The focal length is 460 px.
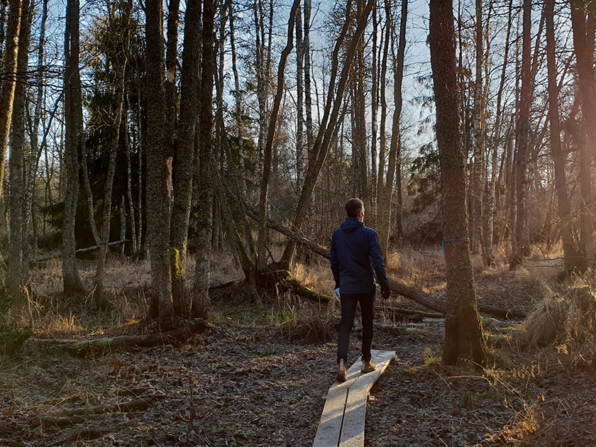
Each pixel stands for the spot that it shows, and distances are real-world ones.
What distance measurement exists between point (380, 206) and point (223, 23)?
6750mm

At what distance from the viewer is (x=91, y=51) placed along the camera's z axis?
12153 millimetres

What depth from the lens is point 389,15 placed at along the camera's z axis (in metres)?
12.4

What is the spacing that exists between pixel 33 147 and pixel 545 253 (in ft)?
56.3

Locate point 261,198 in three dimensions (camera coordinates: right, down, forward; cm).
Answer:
(-78, -55, 1015)

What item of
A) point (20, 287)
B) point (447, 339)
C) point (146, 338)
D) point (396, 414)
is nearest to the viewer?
point (396, 414)

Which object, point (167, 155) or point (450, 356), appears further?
point (167, 155)

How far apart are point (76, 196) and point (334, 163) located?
17438 mm

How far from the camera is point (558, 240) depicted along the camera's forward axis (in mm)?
18661

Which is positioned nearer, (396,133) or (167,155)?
(167,155)

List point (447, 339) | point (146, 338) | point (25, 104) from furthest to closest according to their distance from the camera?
1. point (25, 104)
2. point (146, 338)
3. point (447, 339)

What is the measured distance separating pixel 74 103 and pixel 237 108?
26.2ft

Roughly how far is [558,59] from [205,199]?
656 cm

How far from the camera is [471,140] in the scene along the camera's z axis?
1763 centimetres

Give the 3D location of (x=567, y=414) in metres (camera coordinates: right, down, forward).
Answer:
(2.37, 1.68, 3.79)

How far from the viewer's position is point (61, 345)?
21.5 ft

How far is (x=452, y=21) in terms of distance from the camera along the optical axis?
5523 millimetres

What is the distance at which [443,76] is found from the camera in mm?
5393

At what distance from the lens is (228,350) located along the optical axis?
7062mm

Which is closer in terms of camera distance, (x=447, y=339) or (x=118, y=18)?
(x=447, y=339)

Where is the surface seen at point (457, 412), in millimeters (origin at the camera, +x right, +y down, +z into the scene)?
(1598, 1888, 4405)

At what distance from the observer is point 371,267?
5.46 metres

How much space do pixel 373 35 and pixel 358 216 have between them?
10941 mm
